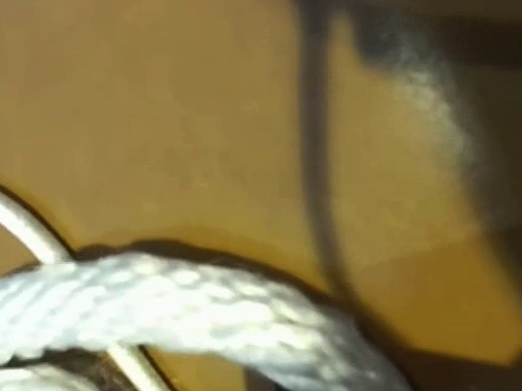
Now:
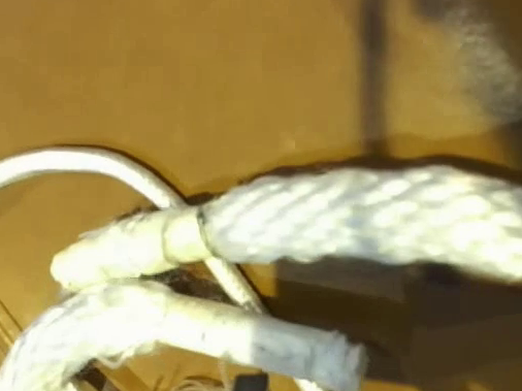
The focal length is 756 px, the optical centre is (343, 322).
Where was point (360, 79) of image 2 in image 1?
[285, 124]
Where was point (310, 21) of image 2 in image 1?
[230, 50]
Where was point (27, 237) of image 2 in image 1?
out of view
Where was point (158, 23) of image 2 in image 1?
[58, 35]
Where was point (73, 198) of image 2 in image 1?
out of view
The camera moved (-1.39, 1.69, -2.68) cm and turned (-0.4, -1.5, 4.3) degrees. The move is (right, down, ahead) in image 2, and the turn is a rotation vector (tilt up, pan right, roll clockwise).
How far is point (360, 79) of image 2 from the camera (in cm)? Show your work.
Same point in image 1: (285, 124)
Lens distortion: small
Without the rotation = (285, 124) rotated by (0.4, 1.5, -4.3) degrees = (290, 123)
Disparity in x = 290 - 360 = -70 px
Pixels from centre = 290 - 343 = -53 px
Depth = (focal length * move right - pixels from centre * move ahead) / disparity = (756 * (-1.39) - (-53) * (-2.68)) / (-70) = (-1050.84 - 142.04) / (-70) = -1192.88 / (-70) = 17.0 cm
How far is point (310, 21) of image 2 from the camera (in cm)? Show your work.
Same point in image 1: (230, 50)
Lens distortion: small
Without the rotation = (230, 50) rotated by (0.4, 1.5, -4.3) degrees = (230, 54)
Disparity in x = 230 - 310 = -80 px
Pixels from centre = 230 - 343 = -113 px
Depth = (focal length * move right - pixels from centre * move ahead) / disparity = (756 * (-1.39) - (-113) * (-2.68)) / (-80) = (-1050.84 - 302.84) / (-80) = -1353.68 / (-80) = 16.9 cm
